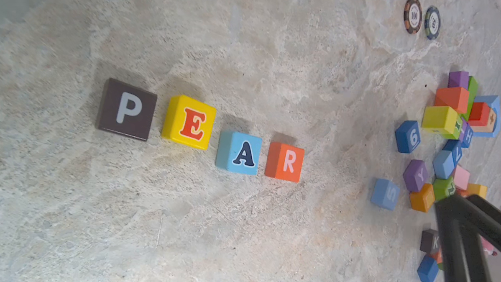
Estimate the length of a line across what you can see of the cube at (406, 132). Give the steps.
Real span: about 3.8 cm
Endpoints: (405, 121), (410, 152)
Span in the image = sqrt((410 - 405)^2 + (152 - 121)^2) = 31 px
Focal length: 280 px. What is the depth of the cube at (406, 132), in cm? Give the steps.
Depth = focal length * real span / span in the image = 280 * 3.8 / 31 = 34.3 cm
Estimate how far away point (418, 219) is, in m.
0.42
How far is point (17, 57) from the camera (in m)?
0.15
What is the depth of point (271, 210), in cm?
25.9
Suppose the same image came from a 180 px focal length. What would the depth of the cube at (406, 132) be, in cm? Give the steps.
Depth = focal length * real span / span in the image = 180 * 3.8 / 31 = 22.1 cm
